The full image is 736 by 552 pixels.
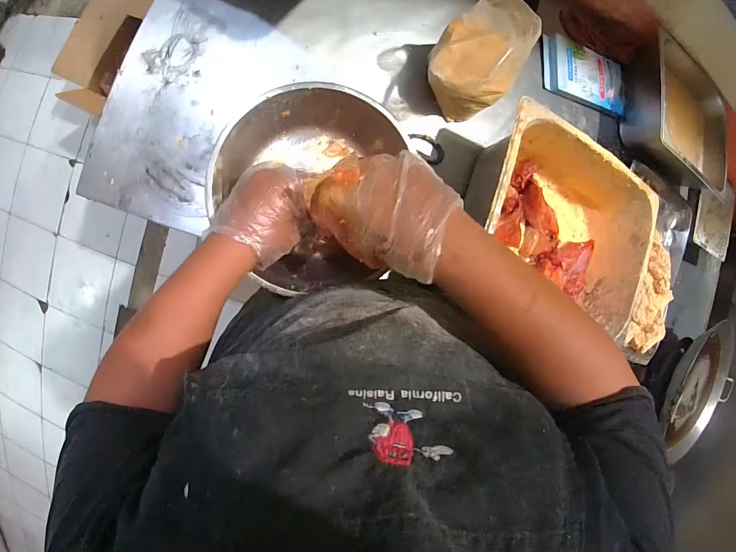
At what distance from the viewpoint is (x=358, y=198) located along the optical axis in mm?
328

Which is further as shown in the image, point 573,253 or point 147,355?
point 573,253

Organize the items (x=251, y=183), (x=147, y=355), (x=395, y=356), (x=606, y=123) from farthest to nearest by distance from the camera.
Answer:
(x=606, y=123) → (x=251, y=183) → (x=147, y=355) → (x=395, y=356)

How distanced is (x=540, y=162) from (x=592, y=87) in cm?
23.2

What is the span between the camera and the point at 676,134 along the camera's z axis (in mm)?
582

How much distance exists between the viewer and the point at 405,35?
503mm

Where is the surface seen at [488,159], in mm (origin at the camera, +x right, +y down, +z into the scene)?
(183, -170, 529)

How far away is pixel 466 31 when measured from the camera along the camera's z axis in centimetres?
40.3

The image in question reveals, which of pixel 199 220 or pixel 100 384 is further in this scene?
pixel 199 220

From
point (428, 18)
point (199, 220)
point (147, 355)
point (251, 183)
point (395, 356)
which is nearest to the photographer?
point (395, 356)

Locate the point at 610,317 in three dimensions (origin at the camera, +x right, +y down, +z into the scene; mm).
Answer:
(396, 77, 526)

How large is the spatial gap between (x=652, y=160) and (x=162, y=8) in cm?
99.4

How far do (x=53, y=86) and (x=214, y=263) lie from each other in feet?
4.868

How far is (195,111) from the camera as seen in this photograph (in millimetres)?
444

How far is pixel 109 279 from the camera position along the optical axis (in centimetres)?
122.3

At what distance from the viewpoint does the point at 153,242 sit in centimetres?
126.8

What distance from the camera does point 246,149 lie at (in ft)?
1.409

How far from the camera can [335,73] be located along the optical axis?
0.477 meters

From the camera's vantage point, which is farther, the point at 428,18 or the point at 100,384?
the point at 428,18

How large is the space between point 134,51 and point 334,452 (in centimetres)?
56.4

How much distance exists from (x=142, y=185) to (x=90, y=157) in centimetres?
9.9

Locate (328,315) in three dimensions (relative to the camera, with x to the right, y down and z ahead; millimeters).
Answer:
(-36, 36, 345)

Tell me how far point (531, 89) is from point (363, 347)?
568 millimetres
